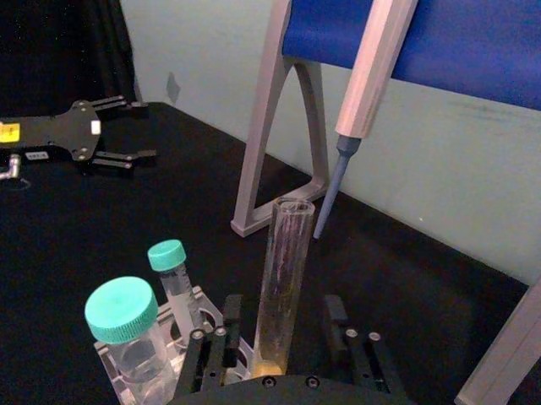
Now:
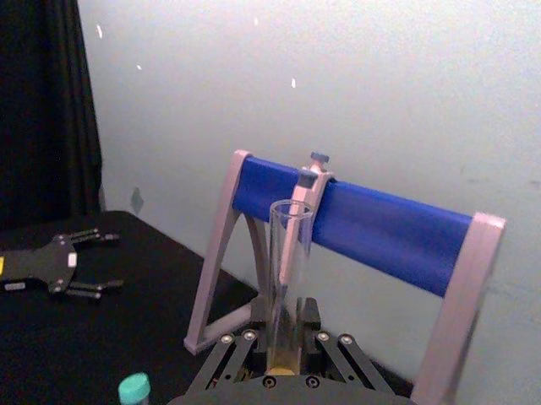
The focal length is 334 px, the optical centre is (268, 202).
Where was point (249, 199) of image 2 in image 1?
[303, 35]
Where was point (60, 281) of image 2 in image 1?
[84, 149]
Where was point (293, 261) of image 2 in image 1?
moved
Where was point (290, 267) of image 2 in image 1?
moved
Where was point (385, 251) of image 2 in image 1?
[519, 71]
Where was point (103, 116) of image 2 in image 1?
out of view
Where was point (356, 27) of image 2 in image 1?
out of view
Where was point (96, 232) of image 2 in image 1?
[121, 99]
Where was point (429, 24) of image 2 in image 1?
out of view
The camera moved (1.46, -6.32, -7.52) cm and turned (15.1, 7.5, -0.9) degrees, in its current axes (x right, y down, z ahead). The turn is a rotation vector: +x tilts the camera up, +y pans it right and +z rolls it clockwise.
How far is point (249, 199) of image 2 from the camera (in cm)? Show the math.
Match in image 1: (303, 35)
Lens distortion: small
With the camera's turn undone = (303, 35) rotated by (-15.1, -7.5, 0.9) degrees = (260, 135)
Shift in y = 135 - 199 = -64 px
Pixels from centre = 135 - 202 = -67 px
Depth = (focal length · move down - pixels from centre · move ahead) / shift = (334 · (-6.32) - (-67) · (-7.52)) / (-64) = (-2110.88 - 503.84) / (-64) = -2614.72 / (-64) = 40.9 cm
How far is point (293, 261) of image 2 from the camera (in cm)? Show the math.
Match in image 1: it moved, so can't triangulate
Depth by eye ≈ 12.6 cm
